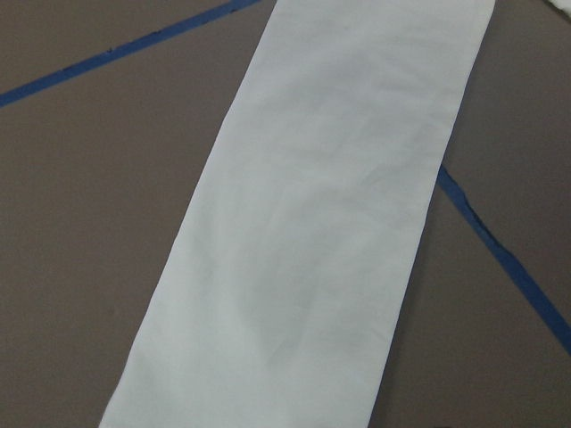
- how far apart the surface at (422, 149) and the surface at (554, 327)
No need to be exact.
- Looks like 12 centimeters.
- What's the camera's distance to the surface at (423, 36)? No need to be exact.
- The camera is 28 centimeters from the surface at (423, 36).
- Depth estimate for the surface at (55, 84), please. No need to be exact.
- 27 centimeters from the camera.
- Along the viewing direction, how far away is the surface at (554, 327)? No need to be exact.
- It's 21 centimeters away.
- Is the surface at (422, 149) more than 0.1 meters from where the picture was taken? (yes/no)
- Yes
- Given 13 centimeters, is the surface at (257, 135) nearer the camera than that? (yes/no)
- No
